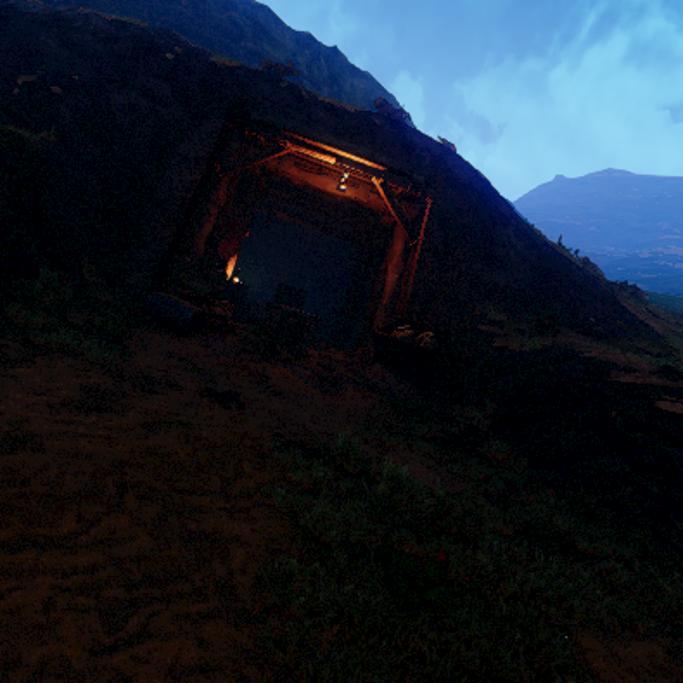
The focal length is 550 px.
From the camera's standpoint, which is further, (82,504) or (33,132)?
(33,132)

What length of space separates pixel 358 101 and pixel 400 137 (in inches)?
1328

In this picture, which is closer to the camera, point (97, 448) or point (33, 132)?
point (97, 448)

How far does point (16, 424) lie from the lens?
4.34 metres

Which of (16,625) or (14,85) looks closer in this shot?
(16,625)

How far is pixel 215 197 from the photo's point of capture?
13.4 metres

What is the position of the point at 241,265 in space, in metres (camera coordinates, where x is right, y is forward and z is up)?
(-4.93, 27.54, 3.82)

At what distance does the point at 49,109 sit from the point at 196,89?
156 inches

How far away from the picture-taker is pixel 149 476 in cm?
415

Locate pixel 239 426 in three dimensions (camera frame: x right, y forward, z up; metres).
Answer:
(-1.14, 6.31, -0.95)

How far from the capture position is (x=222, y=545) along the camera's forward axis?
354cm

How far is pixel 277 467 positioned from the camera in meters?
5.17

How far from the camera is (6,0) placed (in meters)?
17.5

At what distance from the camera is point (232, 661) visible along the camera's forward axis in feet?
8.26

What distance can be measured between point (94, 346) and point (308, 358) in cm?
482

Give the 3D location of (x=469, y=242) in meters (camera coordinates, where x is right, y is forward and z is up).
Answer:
(3.64, 15.45, 2.80)

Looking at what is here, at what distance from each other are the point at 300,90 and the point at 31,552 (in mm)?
18030

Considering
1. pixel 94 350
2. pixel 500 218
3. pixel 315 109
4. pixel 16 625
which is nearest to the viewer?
pixel 16 625

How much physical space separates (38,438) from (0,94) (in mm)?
12124

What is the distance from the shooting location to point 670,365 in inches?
379

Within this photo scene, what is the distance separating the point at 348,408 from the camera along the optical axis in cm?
946

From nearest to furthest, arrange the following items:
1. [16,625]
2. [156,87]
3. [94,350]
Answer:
[16,625]
[94,350]
[156,87]

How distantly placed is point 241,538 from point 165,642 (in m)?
1.22
